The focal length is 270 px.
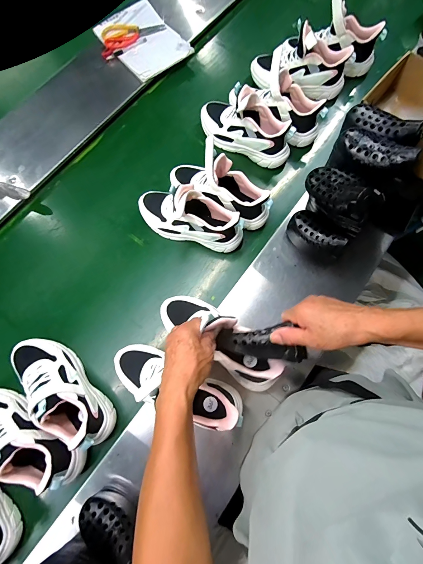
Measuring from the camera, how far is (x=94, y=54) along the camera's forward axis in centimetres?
83.9

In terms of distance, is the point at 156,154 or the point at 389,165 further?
the point at 156,154

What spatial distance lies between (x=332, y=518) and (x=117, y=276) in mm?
588

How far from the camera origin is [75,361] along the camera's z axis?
0.583 meters

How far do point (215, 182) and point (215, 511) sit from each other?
0.644 meters

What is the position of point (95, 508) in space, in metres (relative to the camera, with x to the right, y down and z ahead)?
(-0.195, 0.381, 0.457)

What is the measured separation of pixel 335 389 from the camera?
44.7 centimetres

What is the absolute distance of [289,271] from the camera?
2.044 ft

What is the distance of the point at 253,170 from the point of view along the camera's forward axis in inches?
29.63

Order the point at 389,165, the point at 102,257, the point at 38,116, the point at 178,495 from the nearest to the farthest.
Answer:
the point at 178,495, the point at 389,165, the point at 102,257, the point at 38,116

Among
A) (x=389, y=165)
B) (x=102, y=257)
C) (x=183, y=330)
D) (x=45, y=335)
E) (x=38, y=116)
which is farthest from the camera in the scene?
(x=38, y=116)

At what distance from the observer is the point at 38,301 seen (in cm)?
64.1

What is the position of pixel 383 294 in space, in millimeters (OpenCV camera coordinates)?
(622, 44, 985)

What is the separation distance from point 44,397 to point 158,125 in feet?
2.314

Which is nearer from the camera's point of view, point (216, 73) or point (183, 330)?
point (183, 330)

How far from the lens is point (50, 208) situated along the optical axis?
2.283 feet

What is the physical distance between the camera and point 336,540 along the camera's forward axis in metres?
0.199

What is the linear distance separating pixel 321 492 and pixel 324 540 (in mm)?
40

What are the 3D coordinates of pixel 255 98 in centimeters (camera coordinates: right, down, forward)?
(10.6, -44.3, 65.3)

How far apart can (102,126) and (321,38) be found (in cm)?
65.7

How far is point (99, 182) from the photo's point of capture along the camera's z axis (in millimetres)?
706

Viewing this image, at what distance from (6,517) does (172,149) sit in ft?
2.842

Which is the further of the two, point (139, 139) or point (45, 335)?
point (139, 139)
